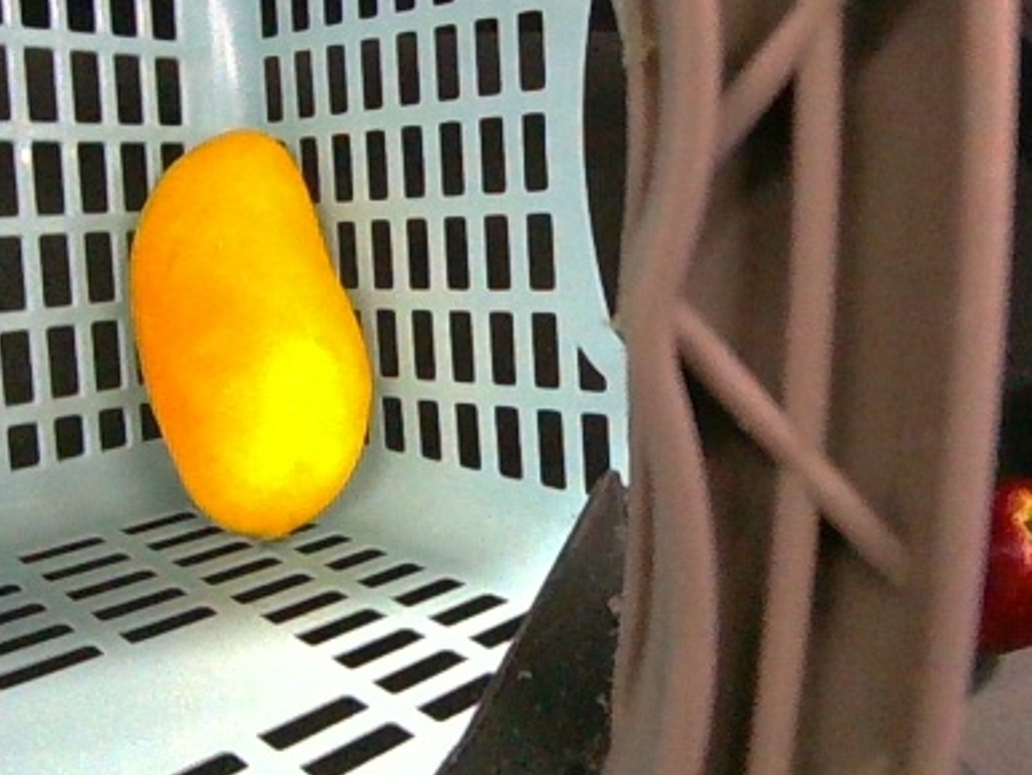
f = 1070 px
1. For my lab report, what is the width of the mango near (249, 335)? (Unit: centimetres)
6.0
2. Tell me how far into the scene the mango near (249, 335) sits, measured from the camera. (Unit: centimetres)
28.8
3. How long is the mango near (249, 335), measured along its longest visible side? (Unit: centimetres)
10.9
